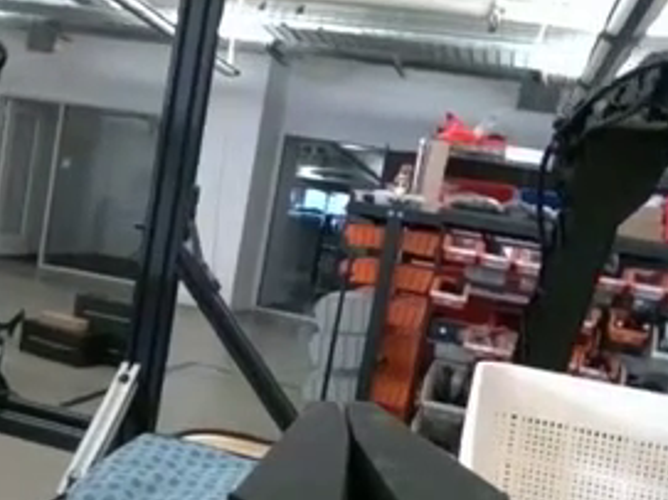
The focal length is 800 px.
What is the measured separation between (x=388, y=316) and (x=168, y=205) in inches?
66.28

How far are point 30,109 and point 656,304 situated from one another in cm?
373.2

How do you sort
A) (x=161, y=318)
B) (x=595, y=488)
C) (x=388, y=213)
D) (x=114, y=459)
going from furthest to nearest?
1. (x=388, y=213)
2. (x=161, y=318)
3. (x=114, y=459)
4. (x=595, y=488)

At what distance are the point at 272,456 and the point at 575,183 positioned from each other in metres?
0.61

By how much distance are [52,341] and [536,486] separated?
11.202 feet

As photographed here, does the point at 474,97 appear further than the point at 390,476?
Yes

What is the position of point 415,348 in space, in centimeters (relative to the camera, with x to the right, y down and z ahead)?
(22.5, 28.2, 228.8)

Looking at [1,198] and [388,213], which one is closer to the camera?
[388,213]

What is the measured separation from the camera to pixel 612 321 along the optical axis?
2070 mm

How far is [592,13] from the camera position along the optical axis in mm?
4258

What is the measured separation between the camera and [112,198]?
4546mm

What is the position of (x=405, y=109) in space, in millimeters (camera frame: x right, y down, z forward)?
(388, -784, 4601)

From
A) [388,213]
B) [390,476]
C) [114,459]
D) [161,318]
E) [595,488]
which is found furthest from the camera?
[388,213]

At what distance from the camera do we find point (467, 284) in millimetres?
2180

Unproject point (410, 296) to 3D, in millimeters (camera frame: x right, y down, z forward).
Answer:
(216, 139, 2353)

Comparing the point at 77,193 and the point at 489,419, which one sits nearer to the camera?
the point at 489,419

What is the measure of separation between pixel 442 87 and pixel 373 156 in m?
0.54

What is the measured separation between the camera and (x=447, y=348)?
7.086ft

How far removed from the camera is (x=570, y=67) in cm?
449.1

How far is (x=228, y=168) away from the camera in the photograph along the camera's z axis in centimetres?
465.2

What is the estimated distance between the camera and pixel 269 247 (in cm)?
460.6

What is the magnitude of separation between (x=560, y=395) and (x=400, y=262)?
1.96 m

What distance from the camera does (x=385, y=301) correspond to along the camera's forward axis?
2385mm
